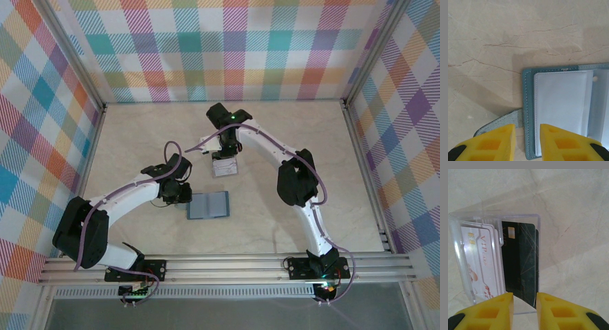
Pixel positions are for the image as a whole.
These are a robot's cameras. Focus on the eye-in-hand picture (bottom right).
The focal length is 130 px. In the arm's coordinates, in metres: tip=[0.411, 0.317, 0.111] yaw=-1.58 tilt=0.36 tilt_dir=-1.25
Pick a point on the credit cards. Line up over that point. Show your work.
Credit cards: pixel (501, 263)
Where the gripper would land: (509, 269)
Error right in the image ≈ -0.008 m
Error up in the image ≈ 0.012 m
Image right, in the arm's axes = (cos(yaw), sin(yaw)) = (cos(-1.58), sin(-1.58)) = (-0.009, -1.000)
Image up, in the arm's axes = (-sin(yaw), cos(yaw)) = (1.000, -0.009)
Move = error right * image right + error up * image up = -0.008 * (-0.009, -1.000) + 0.012 * (1.000, -0.009) = (0.012, 0.008) m
New position = tip + move = (0.411, 0.317) + (0.012, 0.008) = (0.423, 0.325) m
Length of the move = sqrt(0.012^2 + 0.008^2) = 0.014 m
Lined up before the move (within 0.02 m)? 0.014 < 0.02, so yes
